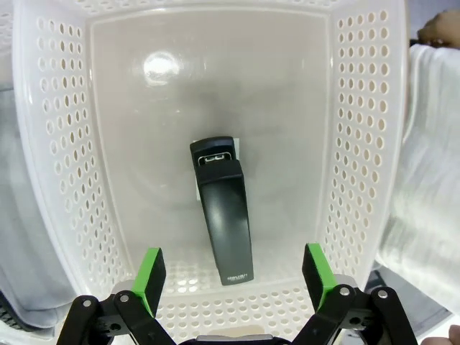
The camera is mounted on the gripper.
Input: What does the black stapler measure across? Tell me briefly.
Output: I'd say 0.027 m.
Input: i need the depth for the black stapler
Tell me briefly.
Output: The depth is 0.170 m.
